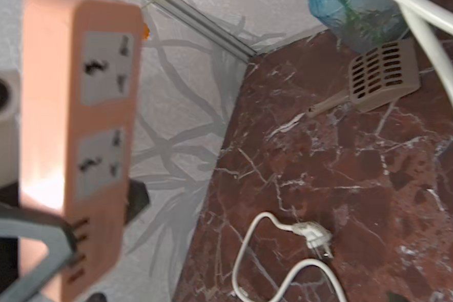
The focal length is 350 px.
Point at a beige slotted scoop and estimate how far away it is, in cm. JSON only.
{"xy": [383, 76], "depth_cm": 48.0}
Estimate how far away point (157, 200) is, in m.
0.771
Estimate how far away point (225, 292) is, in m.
0.598
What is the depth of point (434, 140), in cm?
41.0
